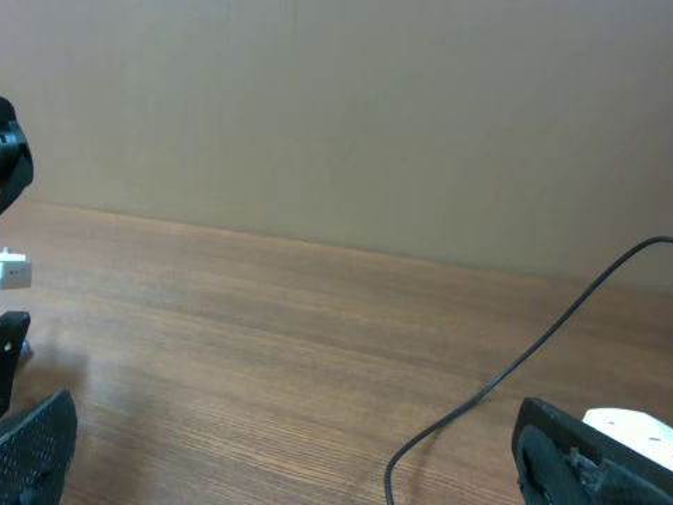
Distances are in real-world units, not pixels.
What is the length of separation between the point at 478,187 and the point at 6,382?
0.524m

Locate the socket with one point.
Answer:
(662, 429)

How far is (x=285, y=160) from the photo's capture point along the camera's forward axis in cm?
61.8

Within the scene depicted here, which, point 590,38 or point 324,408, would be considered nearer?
point 324,408

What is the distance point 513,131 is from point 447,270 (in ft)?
0.599

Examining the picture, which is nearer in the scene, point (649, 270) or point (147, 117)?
point (649, 270)

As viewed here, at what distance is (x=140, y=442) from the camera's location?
308 mm

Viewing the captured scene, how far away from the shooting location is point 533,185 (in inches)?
22.19

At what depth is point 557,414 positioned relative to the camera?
0.281 ft

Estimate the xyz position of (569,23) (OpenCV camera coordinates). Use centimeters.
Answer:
(24.1, -23.8, 49.1)

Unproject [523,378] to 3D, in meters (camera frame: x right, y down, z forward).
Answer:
(0.161, 0.109, 0.409)

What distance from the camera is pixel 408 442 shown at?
331mm

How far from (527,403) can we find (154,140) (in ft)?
2.173

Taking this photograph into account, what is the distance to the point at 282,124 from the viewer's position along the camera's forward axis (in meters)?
0.600

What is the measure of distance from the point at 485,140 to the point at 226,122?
1.104ft

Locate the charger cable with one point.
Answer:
(515, 366)

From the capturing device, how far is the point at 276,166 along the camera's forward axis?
24.54 inches

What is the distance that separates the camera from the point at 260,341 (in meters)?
0.427

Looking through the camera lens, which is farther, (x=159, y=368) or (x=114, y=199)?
(x=114, y=199)
